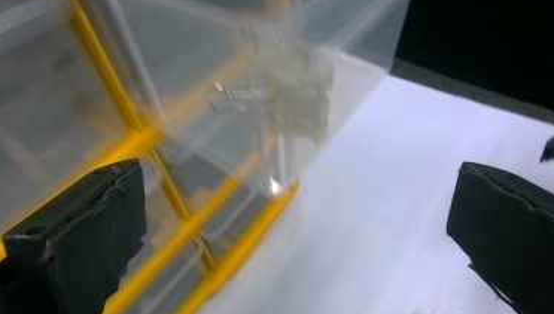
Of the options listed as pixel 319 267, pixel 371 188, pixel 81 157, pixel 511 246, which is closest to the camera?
pixel 511 246

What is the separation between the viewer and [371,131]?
18.01 inches

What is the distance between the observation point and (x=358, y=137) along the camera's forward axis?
0.45 metres

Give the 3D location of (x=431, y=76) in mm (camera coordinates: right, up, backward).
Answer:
(645, 337, -1379)

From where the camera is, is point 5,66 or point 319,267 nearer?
point 5,66

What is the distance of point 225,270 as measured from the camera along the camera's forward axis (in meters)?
0.32

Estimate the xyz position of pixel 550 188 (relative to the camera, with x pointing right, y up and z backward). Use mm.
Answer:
(319, -37, -384)

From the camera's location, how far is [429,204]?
37.9 cm

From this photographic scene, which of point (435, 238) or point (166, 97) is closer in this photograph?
point (166, 97)

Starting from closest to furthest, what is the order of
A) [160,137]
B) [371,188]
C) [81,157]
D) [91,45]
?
1. [91,45]
2. [81,157]
3. [160,137]
4. [371,188]

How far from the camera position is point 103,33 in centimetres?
12.7

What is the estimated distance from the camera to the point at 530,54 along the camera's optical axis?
1.12 meters

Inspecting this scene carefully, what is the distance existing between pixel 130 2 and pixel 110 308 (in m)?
0.19

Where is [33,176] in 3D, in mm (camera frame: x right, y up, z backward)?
(-107, -8, -137)

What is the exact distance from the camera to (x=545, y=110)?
1215 millimetres

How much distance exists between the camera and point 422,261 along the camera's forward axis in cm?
33.7

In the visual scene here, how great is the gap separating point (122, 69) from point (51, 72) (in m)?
0.03

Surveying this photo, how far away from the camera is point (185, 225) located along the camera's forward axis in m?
0.24

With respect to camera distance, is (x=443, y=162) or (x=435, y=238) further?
(x=443, y=162)

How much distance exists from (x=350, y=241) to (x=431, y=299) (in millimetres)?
92

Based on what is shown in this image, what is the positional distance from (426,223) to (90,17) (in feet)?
1.19

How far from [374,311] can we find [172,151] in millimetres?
246

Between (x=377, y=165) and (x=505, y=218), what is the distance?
0.35 metres
